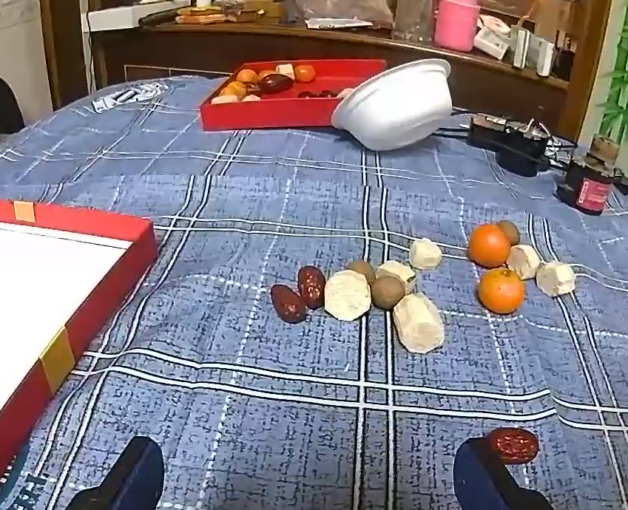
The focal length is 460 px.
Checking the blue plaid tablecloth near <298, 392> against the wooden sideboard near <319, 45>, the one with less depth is the blue plaid tablecloth.
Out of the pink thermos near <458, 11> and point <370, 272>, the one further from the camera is the pink thermos near <458, 11>.
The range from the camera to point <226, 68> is 0.962 metres.
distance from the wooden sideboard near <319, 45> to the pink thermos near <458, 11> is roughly 0.282 metres
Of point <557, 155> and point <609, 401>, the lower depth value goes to point <609, 401>.
